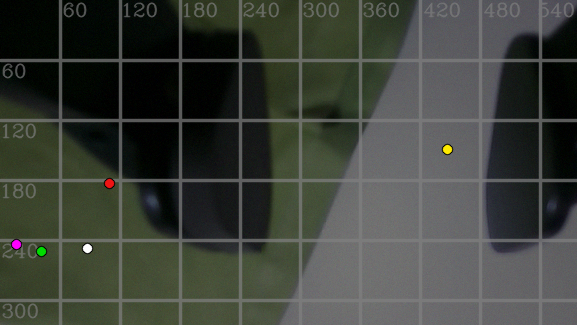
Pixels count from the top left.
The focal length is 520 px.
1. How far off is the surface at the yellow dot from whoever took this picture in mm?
216 mm
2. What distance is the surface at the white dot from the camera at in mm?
278 mm
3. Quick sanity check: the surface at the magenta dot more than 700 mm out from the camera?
no
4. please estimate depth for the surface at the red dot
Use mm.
261 mm
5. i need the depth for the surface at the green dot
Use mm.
285 mm
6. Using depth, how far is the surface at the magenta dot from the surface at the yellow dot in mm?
222 mm
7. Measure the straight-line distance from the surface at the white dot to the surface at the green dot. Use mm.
26 mm
